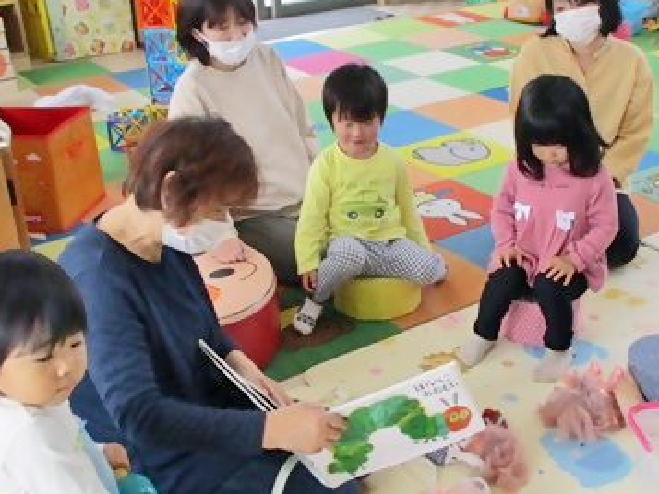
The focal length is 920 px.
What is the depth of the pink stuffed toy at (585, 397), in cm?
212.7
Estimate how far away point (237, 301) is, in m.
2.348
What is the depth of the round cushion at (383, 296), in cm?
258.4
